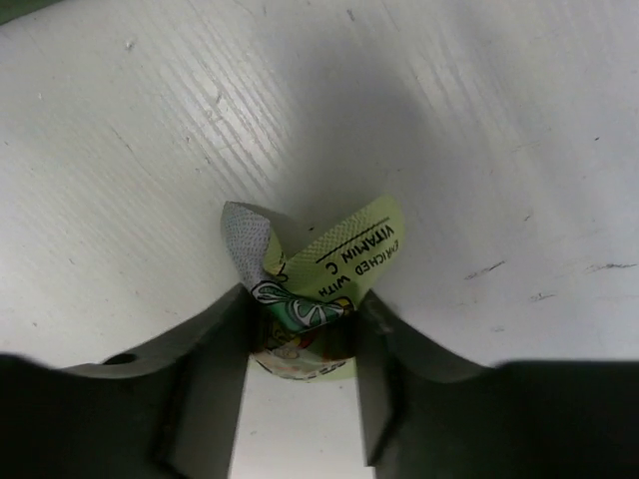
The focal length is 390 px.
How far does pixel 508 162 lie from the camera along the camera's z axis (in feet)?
0.41

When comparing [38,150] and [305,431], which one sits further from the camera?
[305,431]

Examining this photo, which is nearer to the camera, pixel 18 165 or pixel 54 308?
pixel 18 165

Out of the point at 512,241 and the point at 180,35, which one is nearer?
the point at 180,35

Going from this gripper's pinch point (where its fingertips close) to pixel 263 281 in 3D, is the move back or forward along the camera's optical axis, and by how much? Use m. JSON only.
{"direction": "back", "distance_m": 0.023}

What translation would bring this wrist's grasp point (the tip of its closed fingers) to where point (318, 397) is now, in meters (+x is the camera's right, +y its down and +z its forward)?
(0.005, 0.054, 0.030)

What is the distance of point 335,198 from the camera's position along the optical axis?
0.13 m

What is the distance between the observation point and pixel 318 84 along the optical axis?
0.12 meters

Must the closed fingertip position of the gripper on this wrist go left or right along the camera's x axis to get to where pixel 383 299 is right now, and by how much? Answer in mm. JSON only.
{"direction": "right", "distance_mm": 31}

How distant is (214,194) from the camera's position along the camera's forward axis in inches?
5.44

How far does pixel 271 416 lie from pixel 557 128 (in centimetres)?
16.8

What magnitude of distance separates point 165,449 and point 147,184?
0.10 metres

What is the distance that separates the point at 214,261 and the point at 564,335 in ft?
0.46

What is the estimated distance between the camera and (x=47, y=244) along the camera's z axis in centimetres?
15.5

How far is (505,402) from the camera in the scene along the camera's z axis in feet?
0.11

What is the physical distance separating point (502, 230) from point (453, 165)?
0.03 meters

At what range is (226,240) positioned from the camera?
0.14 m

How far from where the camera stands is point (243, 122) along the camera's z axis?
0.13 m

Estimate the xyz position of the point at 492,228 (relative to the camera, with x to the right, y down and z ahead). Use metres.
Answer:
(0.059, -0.006, 0.134)

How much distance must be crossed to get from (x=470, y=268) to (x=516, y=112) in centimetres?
5.5

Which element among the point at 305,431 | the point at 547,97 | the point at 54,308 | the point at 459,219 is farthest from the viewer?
the point at 305,431

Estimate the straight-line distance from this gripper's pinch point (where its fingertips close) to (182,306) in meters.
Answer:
0.05

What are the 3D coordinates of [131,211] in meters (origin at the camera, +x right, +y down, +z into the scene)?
(-0.070, -0.013, 0.145)

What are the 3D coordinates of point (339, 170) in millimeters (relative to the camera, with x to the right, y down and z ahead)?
(7, -25, 130)

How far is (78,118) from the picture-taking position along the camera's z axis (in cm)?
13.0

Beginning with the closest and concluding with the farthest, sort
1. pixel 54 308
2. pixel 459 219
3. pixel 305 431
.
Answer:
pixel 459 219 → pixel 54 308 → pixel 305 431
